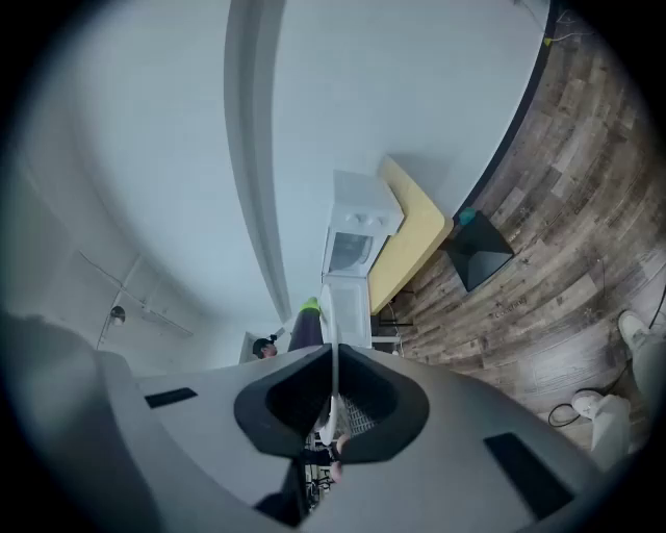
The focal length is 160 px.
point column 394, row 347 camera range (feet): 6
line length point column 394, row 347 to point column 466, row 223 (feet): 5
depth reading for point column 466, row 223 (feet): 3
